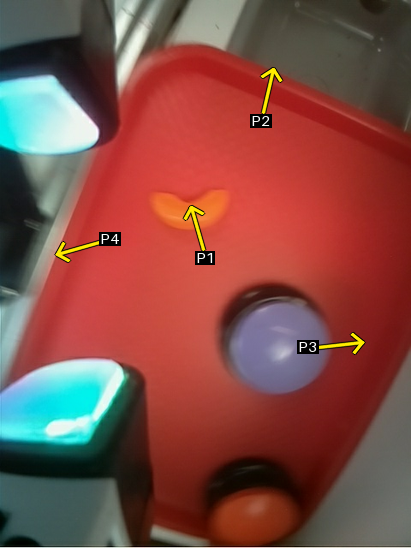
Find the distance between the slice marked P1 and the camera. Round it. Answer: about 22 centimeters
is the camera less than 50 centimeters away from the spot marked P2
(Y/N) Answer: Y
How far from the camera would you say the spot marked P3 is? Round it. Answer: about 24 centimeters
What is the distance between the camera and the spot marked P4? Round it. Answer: about 23 centimeters
